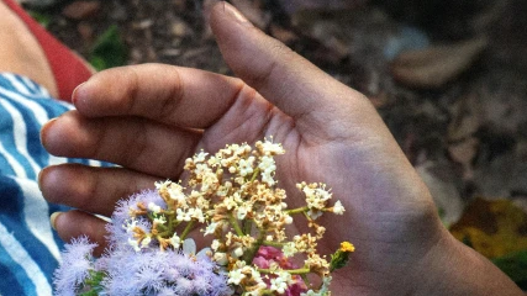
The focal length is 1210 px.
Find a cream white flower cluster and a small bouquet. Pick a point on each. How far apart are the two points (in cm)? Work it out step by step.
Cream white flower cluster: at (246, 228), depth ≈ 47.7 cm
Small bouquet: at (205, 278), depth ≈ 45.6 cm
Gap in the image plane ≈ 2.5 cm
Depth gap = 47.7 - 45.6 = 2.1 cm
Total distance = √(gap in the image plane² + depth gap²) = √(2.5² + 2.1²) = 3.3 cm
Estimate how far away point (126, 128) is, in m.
0.54
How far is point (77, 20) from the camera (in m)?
0.88
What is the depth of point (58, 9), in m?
0.88
